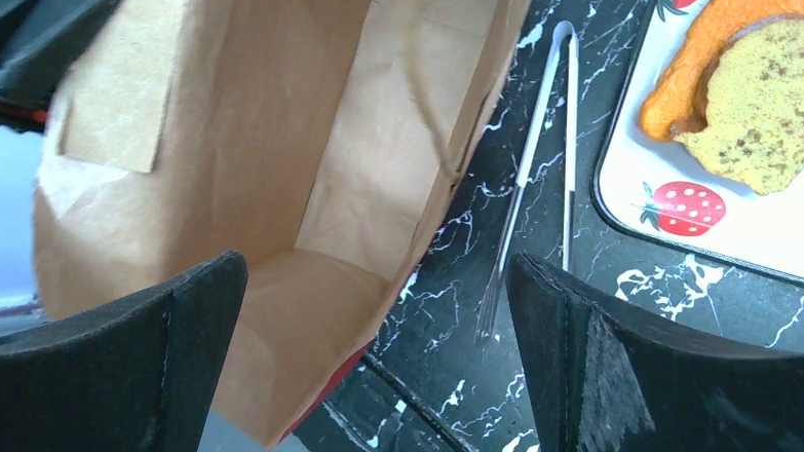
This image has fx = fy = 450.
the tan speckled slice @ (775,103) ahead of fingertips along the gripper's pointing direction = 15.6 cm
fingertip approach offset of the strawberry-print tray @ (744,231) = 11.1 cm
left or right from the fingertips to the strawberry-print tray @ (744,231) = right
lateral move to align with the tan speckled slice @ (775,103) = 26.2 cm to the right
